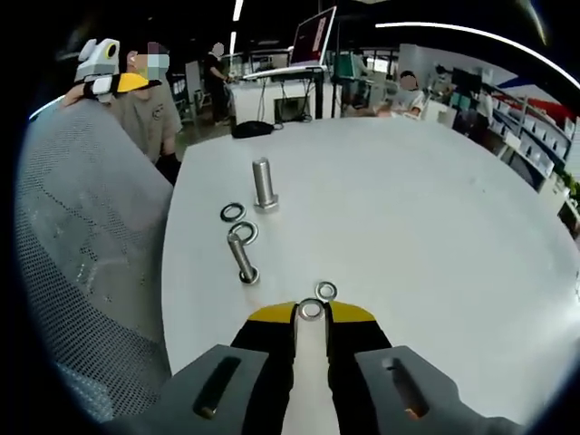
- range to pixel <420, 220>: 23.2 centimetres
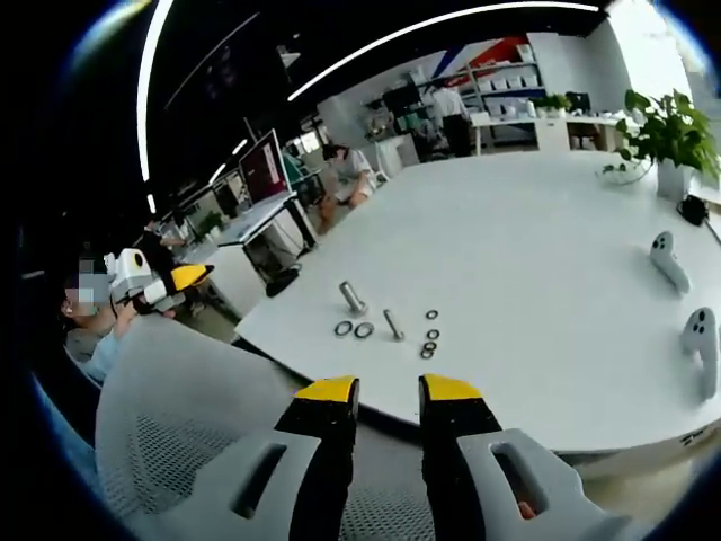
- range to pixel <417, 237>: 57.3 centimetres
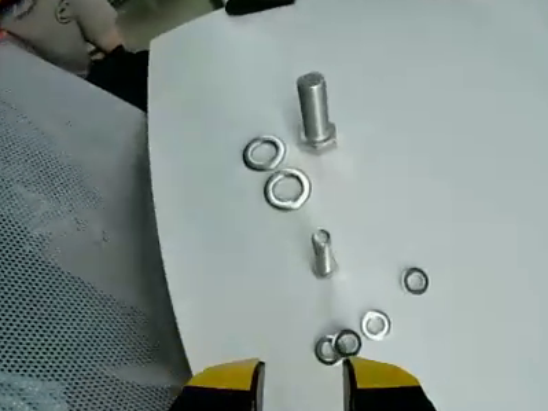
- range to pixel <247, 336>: 17.7 centimetres
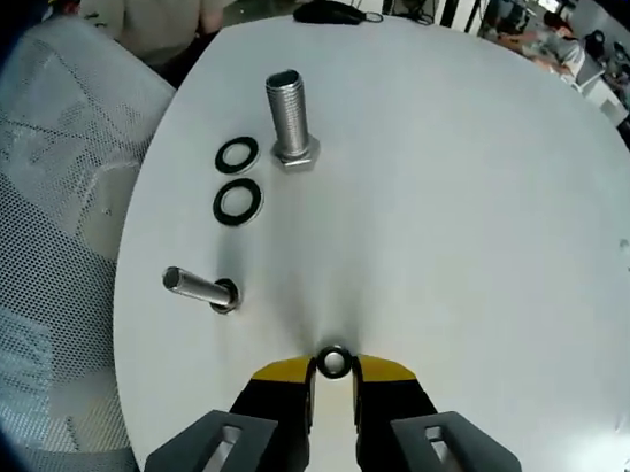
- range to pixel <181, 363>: 12.0 centimetres
